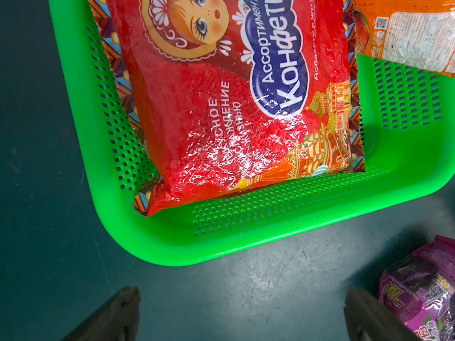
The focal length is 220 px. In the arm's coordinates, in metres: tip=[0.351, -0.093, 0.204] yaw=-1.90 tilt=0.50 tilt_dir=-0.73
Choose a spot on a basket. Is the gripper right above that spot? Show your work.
Basket: at (412, 102)
Going straight down, the gripper lands at: (220, 241)
Error right in the picture: about 0.241 m
Error up in the picture: about 0.136 m
Picture right, in the arm's axes = (cos(yaw), sin(yaw)) = (cos(-1.90), sin(-1.90)) = (-0.323, -0.946)
Picture up, in the arm's axes = (-sin(yaw), cos(yaw)) = (0.946, -0.323)
Move = error right * picture right + error up * picture up = 0.241 * (-0.323, -0.946) + 0.136 * (0.946, -0.323) = (0.051, -0.272) m
Goal = tip + move = (0.351, -0.093) + (0.051, -0.272) = (0.402, -0.365) m
Length of the move = sqrt(0.051^2 + (-0.272)^2) = 0.277 m
Lined up (within 0.02 m)? 0.277 >= 0.02, so no
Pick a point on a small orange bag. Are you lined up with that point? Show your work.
Small orange bag: at (419, 27)
Going straight down, the gripper lands at: (220, 241)
Error right in the picture: about 0.183 m
Error up in the picture: about 0.180 m
Picture right, in the arm's axes = (cos(yaw), sin(yaw)) = (cos(-1.90), sin(-1.90)) = (-0.323, -0.946)
Picture up, in the arm's axes = (-sin(yaw), cos(yaw)) = (0.946, -0.323)
Move = error right * picture right + error up * picture up = 0.183 * (-0.323, -0.946) + 0.180 * (0.946, -0.323) = (0.111, -0.231) m
Goal = tip + move = (0.351, -0.093) + (0.111, -0.231) = (0.462, -0.324) m
Length of the move = sqrt(0.111^2 + (-0.231)^2) = 0.256 m
Lined up (within 0.02 m)? 0.256 >= 0.02, so no
